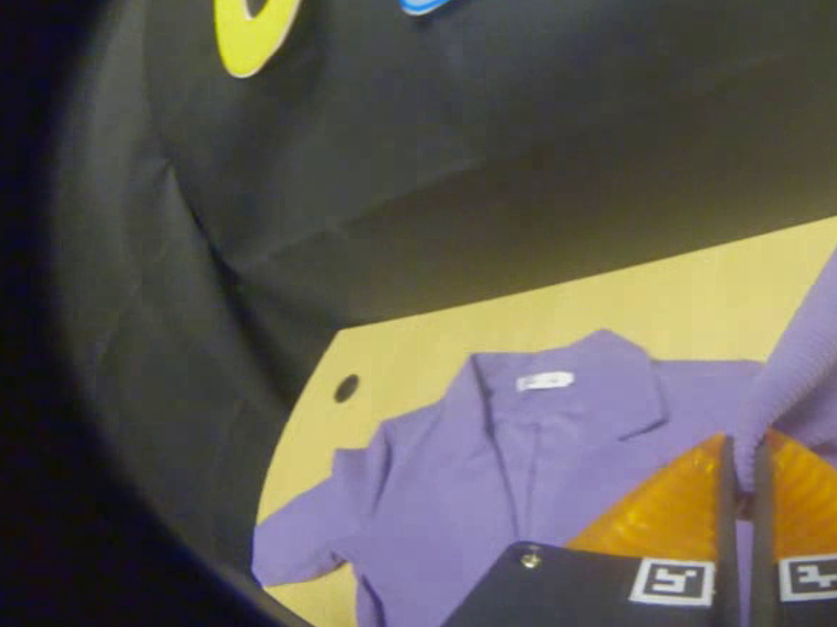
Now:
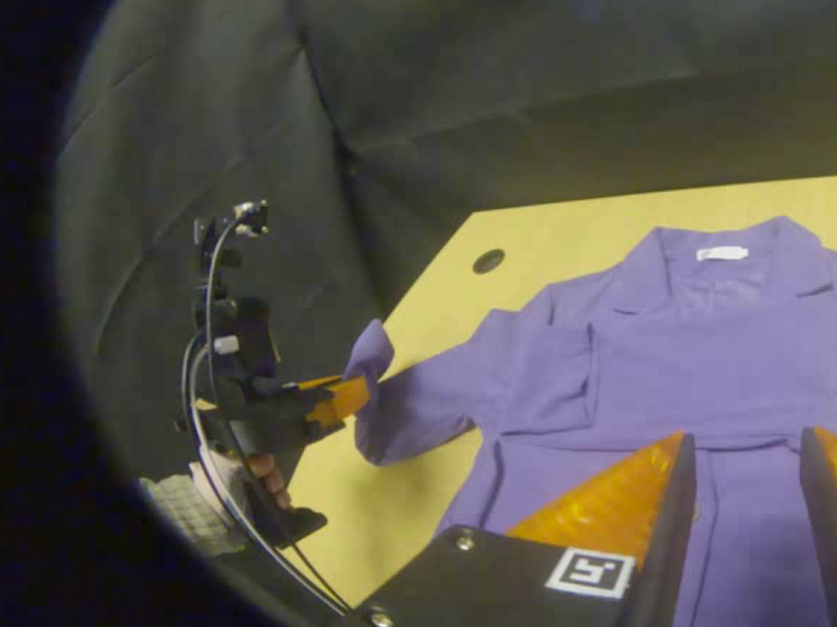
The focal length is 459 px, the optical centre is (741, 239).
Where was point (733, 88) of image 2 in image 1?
[529, 164]
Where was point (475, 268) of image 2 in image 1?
[336, 396]
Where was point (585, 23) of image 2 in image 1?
[368, 115]
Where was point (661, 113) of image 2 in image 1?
[466, 206]
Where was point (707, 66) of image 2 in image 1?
[494, 143]
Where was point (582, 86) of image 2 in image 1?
[384, 186]
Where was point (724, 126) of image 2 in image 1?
[536, 211]
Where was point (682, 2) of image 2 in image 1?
[449, 70]
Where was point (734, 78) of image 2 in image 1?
[527, 151]
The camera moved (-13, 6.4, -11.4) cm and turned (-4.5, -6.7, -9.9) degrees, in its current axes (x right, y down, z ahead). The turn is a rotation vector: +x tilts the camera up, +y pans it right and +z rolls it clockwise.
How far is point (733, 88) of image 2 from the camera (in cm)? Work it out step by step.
Same point in image 1: (529, 164)
Lens distortion: too large to triangulate
Depth by eye ≈ 54.3 cm
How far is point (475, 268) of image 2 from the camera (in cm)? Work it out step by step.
Same point in image 1: (336, 396)
Lens distortion: too large to triangulate
Depth by eye ≈ 57.9 cm
